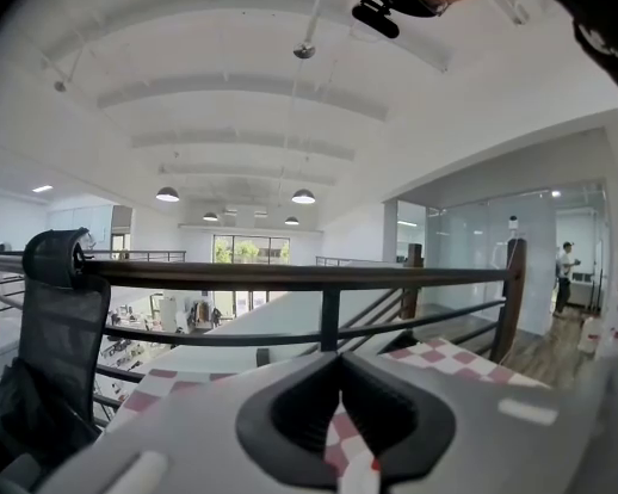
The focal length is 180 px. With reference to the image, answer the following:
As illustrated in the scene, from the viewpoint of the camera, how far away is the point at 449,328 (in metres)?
2.215

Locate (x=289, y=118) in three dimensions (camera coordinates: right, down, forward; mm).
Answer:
(-394, -2252, 2876)

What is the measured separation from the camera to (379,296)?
7.171 ft

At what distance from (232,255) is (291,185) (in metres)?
2.563

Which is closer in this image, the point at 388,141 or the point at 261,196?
the point at 388,141

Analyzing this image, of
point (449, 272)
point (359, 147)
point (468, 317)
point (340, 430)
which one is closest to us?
point (340, 430)

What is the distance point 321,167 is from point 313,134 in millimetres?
980

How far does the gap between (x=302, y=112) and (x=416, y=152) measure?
1980mm

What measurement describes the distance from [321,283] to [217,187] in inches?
208.48

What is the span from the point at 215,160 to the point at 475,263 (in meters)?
6.096

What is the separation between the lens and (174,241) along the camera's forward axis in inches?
186.39

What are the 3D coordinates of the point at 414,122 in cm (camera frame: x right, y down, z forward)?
(139.2, -178.1, 200.2)

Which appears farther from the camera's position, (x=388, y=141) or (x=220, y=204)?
(x=220, y=204)

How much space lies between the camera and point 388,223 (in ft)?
10.485

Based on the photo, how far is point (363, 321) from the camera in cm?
207.9

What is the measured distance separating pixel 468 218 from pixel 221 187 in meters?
6.076

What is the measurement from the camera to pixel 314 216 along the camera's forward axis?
5468 millimetres

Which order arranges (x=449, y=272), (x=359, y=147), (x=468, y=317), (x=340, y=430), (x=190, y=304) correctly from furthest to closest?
(x=190, y=304) → (x=359, y=147) → (x=468, y=317) → (x=449, y=272) → (x=340, y=430)

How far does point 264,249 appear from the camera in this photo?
519.4 cm

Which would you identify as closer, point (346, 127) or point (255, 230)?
point (346, 127)

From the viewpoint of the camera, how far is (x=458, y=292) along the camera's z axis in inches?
111.55

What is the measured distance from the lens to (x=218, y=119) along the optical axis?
2889 mm

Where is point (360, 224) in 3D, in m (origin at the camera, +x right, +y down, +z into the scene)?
(1.129, -0.499, 3.845)
